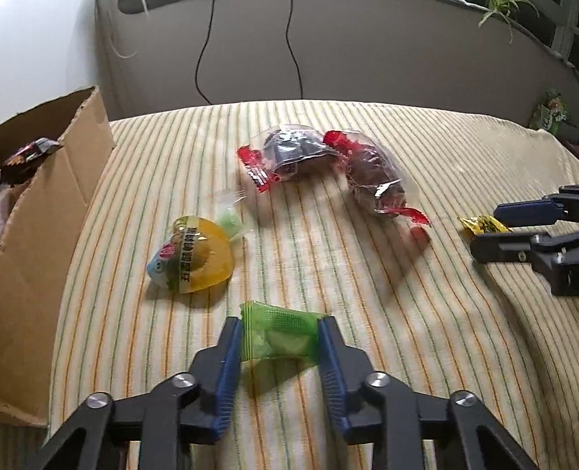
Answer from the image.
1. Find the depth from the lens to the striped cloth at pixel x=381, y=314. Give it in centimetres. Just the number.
13.2
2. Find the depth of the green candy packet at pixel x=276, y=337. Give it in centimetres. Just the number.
11.1
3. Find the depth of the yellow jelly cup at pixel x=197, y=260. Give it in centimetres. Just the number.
13.5
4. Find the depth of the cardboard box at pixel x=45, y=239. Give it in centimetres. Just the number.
11.1
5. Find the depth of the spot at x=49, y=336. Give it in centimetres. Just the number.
10.3
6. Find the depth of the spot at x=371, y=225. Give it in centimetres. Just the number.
17.3
